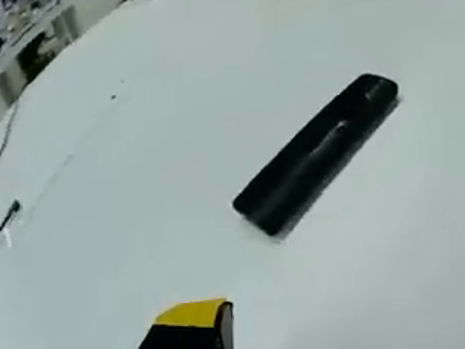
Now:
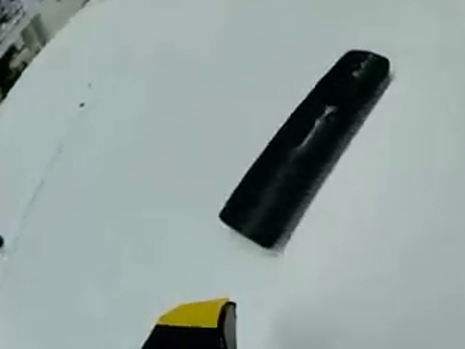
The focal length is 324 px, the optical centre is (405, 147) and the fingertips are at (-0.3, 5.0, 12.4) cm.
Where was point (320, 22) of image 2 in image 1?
[341, 46]
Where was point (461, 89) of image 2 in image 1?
[463, 114]
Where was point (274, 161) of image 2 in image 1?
[287, 163]
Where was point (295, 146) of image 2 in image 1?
[308, 152]
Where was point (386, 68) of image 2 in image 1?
[394, 92]
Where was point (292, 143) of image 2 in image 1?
[305, 150]
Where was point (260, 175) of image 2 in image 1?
[274, 174]
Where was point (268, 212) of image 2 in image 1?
[278, 205]
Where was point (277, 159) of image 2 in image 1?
[290, 162]
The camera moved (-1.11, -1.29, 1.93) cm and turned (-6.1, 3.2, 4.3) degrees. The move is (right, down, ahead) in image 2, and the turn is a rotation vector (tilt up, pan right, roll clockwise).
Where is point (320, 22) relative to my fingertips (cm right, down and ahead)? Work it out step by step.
Match in image 1: (341, 46)
Lens distortion: too large to triangulate
Depth ≈ 28.0 cm
Right of the camera ≈ -8.0 cm
Down from the camera ≈ -11.8 cm
Offset = (right, down, depth) - fingertips = (-8.0, -11.8, 28.0) - (-0.3, 5.0, 12.4) = (-7.7, -16.8, 15.6) cm
If I closed now, would that point be between the fingertips? no
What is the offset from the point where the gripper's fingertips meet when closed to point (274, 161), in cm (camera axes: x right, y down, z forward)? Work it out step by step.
Match in image 1: (287, 163)
Lens distortion: small
Without the rotation = (287, 163) rotated by (6.1, -3.2, -4.3) degrees = (266, 138)
Disparity in y = 138 - 161 = -23 px
Pixels from centre = 138 - 147 = -9 px
Depth = (focal length * move down - pixels from centre * move ahead) / disparity = (324 * (-1.29) - (-9) * 1.93) / (-23) = (-417.96 - (-17.37)) / (-23) = -400.59 / (-23) = 17.4 cm
Right of the camera ≈ -7.5 cm
Down from the camera ≈ 0.8 cm
Offset = (right, down, depth) - fingertips = (-7.5, 0.8, 17.4) - (-0.3, 5.0, 12.4) = (-7.2, -4.2, 5.0) cm
If I closed now, would that point be between the fingertips? no
